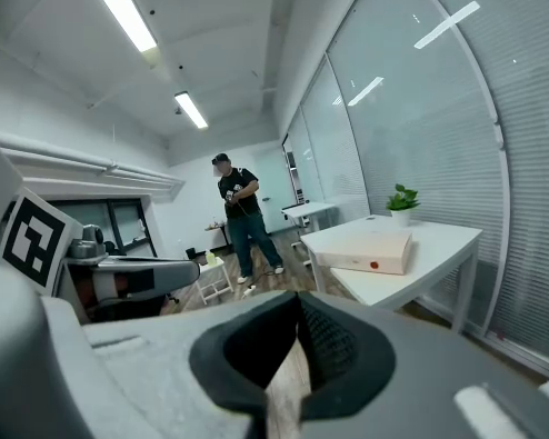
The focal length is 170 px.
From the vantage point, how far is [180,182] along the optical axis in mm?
4154

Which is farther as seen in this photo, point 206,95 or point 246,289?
point 206,95

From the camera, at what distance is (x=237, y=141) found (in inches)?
168.18

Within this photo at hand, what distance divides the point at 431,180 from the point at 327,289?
4.690 ft

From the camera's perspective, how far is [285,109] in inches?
119.08

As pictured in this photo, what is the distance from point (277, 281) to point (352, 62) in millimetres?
2511

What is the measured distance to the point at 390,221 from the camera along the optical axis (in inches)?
34.29

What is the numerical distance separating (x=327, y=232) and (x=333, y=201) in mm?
1216

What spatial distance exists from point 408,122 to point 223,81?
3.365 metres

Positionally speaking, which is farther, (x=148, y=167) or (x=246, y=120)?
(x=246, y=120)

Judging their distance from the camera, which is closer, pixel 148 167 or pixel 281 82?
pixel 281 82

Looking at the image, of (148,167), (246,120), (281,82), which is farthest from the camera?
(246,120)

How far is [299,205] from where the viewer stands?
3161 millimetres

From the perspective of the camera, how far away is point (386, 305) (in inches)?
13.81

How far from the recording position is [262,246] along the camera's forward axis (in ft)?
7.731

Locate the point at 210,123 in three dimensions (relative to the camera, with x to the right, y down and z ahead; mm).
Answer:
(-1835, -2606, 4161)

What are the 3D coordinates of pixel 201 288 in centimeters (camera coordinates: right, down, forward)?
(-116.3, 109.0, 251.9)

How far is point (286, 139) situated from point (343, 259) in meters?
3.984

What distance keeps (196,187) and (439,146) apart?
478.5 cm

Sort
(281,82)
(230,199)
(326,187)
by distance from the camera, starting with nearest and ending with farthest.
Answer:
(230,199) → (326,187) → (281,82)

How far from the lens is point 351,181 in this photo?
5.179 ft

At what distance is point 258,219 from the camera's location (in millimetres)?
2279

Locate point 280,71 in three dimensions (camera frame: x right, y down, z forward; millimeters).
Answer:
(35, -2838, 2556)
